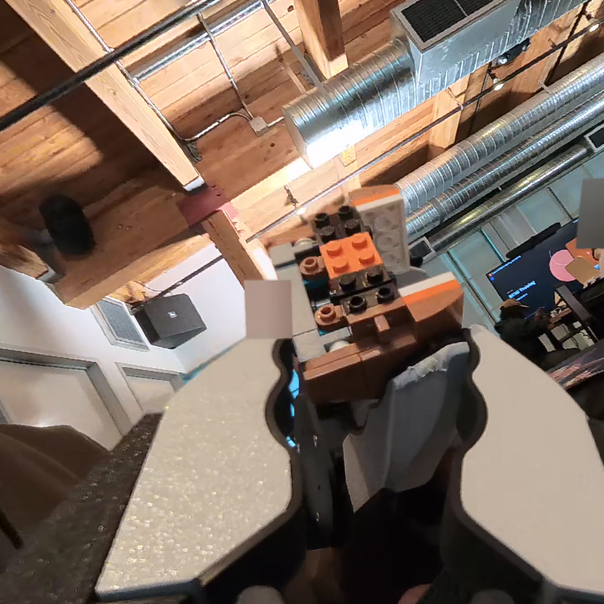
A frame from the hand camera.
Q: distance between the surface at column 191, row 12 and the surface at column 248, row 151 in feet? Approximately 4.4 ft.
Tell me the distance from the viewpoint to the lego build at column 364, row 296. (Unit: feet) Approximately 0.4 ft.
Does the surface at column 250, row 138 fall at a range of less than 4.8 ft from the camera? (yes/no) No.
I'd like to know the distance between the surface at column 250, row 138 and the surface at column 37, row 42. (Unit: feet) Approximately 4.3 ft.
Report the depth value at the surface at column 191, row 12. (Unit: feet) Approximately 7.3 ft.
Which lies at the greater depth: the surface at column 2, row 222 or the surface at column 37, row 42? The surface at column 2, row 222.
